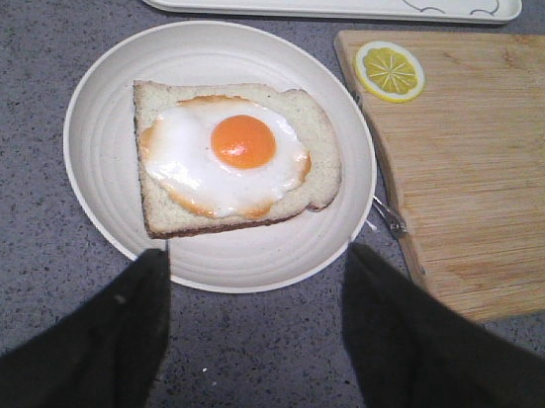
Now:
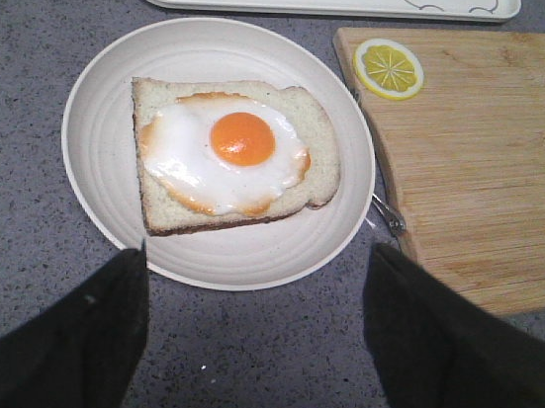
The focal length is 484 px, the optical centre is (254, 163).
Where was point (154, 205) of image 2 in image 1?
[155, 208]
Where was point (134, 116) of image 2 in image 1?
[135, 119]
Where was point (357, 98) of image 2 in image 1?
[358, 100]
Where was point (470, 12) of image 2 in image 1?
[471, 14]
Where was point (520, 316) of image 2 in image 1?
[521, 318]
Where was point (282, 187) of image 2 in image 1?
[283, 189]
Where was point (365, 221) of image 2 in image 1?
[366, 224]
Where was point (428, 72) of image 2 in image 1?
[429, 74]
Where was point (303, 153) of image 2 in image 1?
[303, 156]
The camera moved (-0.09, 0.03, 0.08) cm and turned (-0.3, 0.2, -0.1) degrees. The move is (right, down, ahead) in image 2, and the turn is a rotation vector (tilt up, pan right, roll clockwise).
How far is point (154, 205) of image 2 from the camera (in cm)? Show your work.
Match in image 1: (155, 208)
Lens distortion: small
With the camera's turn undone = (155, 208) rotated by (0.3, -0.2, 0.1) degrees = (153, 205)
Disparity in x = 153 - 154 = -1 px, too small to triangulate
Estimated depth ≈ 28.0 cm
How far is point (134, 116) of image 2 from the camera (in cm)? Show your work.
Match in image 1: (135, 119)
Lens distortion: small
With the camera's turn undone = (135, 119) rotated by (0.3, -0.2, 0.1) degrees = (133, 116)
Disparity in x = 133 - 134 = -1 px, too small to triangulate
Estimated depth ≈ 30.6 cm
